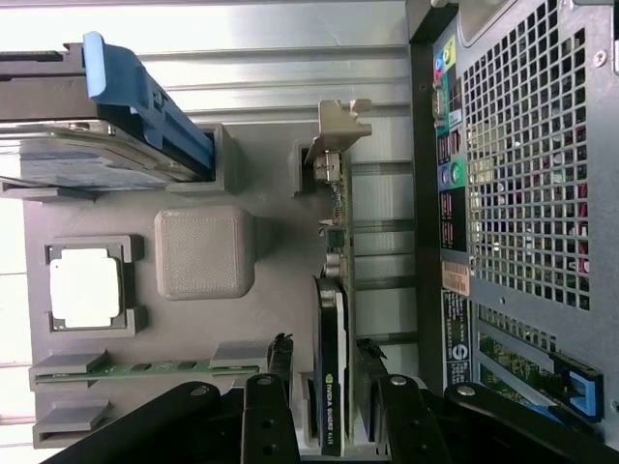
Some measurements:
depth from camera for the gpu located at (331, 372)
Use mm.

182 millimeters

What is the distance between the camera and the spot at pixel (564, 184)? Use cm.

13.1 centimeters

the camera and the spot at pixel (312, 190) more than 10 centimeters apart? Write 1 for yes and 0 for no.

1

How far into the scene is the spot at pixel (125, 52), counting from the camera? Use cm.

10.1 centimeters

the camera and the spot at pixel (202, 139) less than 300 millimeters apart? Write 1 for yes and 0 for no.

1

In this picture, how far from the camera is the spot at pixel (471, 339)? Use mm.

248 millimeters

